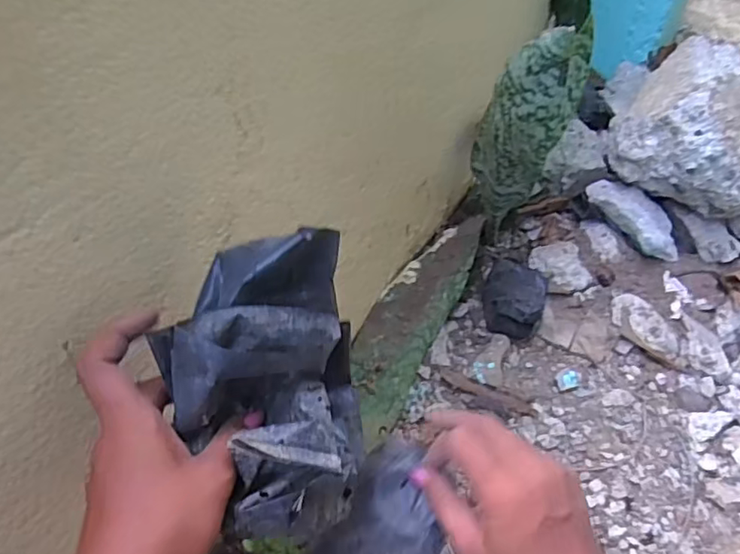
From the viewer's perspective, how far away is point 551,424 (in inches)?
26.31

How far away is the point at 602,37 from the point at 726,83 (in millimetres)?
389

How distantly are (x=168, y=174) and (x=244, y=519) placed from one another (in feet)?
0.626

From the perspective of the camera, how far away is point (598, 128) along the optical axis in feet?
3.318

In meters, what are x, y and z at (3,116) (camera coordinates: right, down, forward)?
(-0.145, -0.063, 0.254)

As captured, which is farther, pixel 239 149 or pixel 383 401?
pixel 383 401

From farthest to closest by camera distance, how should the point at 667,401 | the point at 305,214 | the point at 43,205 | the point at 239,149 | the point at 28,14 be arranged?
1. the point at 667,401
2. the point at 305,214
3. the point at 239,149
4. the point at 43,205
5. the point at 28,14

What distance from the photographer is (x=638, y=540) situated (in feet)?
1.882

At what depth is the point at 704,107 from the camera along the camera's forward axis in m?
0.742

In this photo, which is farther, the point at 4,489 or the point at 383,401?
the point at 383,401

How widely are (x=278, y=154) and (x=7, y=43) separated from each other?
21.1 centimetres

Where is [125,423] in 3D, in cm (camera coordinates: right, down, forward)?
(-10.7, 6.5, 26.6)

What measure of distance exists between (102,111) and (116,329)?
0.336ft

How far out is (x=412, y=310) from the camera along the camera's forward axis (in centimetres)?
72.5

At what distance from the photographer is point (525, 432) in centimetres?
65.1

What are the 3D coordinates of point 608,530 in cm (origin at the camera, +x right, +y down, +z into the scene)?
(24.3, 25.8, 57.9)

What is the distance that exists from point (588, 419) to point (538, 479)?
406 mm

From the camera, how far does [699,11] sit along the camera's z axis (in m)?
1.276

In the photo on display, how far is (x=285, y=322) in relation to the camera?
31.7 cm

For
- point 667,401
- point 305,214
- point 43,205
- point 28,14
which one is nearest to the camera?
point 28,14

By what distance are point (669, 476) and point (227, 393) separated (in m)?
0.549

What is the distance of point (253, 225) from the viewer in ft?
1.442

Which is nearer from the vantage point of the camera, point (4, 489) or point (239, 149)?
point (4, 489)
